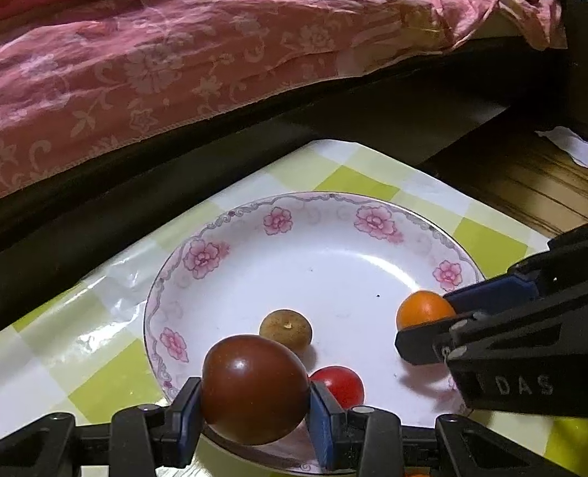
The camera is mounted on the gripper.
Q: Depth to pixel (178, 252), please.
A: 23.1 cm from the camera.
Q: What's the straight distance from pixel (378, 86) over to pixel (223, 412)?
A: About 39.7 cm, straight-line.
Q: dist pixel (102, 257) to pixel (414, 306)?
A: Close to 20.6 cm.
